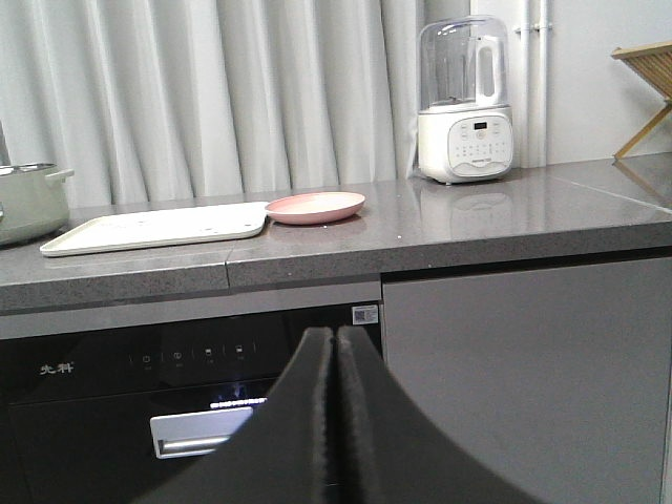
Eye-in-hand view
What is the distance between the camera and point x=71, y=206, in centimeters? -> 137.6 cm
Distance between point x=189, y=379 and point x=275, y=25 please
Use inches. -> 34.6 in
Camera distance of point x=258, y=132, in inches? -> 53.2 in
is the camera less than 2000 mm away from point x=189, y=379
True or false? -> true
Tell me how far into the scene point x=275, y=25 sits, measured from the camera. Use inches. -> 50.5 in
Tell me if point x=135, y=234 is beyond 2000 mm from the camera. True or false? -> false
